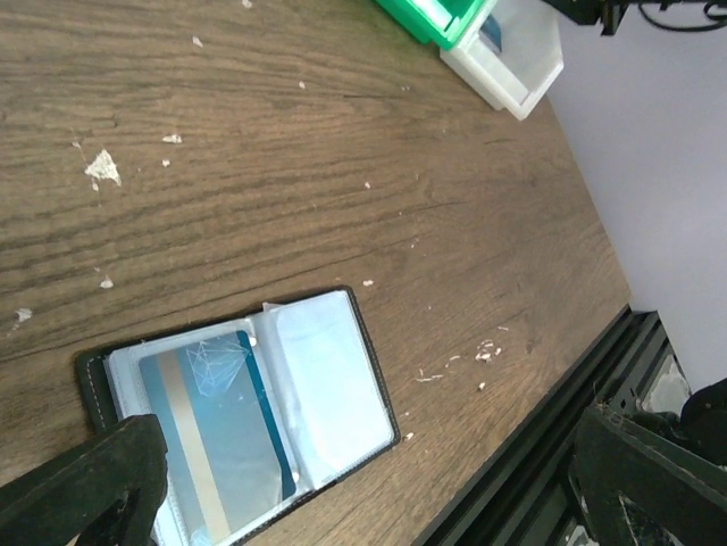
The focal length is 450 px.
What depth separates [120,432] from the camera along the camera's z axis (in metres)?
0.08

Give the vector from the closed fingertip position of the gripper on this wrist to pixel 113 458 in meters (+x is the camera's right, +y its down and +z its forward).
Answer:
(-0.045, -0.003, -0.019)

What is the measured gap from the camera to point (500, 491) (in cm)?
33.3

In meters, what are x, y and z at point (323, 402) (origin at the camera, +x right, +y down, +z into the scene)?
(-0.025, 0.068, 0.243)

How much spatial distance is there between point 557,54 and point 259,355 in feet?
1.48

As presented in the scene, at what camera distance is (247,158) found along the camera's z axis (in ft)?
0.89

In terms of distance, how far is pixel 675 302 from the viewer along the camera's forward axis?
645 mm

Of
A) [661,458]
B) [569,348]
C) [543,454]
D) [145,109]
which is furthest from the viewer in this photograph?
[569,348]

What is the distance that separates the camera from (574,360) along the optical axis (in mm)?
462

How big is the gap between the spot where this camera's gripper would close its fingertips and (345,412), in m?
0.16

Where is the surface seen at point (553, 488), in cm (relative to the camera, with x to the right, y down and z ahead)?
(15.6, 17.8, 37.1)

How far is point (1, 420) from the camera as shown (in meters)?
0.17

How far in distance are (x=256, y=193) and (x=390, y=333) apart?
0.13 metres

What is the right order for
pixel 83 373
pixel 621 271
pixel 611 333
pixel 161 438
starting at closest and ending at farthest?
1. pixel 161 438
2. pixel 83 373
3. pixel 611 333
4. pixel 621 271

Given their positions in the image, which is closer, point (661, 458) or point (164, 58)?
point (661, 458)

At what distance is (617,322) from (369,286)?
0.42m

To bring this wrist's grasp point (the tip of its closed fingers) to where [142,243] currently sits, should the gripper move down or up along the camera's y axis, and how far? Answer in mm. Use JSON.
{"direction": "up", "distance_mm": 51}

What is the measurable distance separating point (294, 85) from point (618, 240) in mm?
562

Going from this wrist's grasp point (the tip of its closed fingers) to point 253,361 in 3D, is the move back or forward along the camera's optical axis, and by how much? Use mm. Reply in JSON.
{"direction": "forward", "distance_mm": 129}

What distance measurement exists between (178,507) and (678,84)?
0.71 metres

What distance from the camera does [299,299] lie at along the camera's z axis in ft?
0.87

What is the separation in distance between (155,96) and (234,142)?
0.05 meters

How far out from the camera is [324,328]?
0.842 feet

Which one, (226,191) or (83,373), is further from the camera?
(226,191)

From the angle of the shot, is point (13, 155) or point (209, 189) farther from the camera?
point (209, 189)

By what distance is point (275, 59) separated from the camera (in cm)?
31.0

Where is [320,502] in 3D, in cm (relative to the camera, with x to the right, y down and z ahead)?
(-2.5, 12.1, 23.7)
